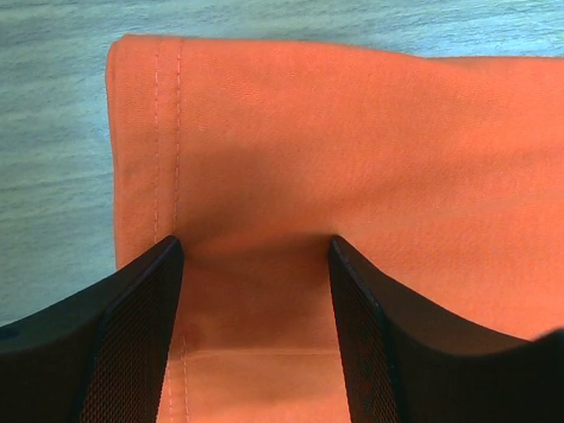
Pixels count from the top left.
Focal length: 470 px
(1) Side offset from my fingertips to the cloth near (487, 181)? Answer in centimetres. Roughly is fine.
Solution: right by 7 cm
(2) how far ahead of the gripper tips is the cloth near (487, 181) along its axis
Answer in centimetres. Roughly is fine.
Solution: 1 cm
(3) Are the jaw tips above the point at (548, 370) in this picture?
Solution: yes
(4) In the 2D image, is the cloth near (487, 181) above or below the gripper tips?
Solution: above
